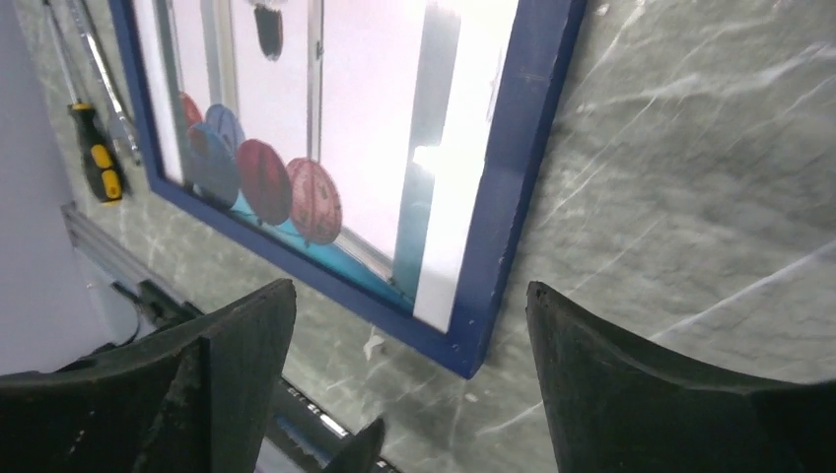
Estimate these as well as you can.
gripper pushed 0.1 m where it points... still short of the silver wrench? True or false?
true
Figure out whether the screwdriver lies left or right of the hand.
left
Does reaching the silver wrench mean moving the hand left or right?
left
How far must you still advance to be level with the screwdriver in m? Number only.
0.245
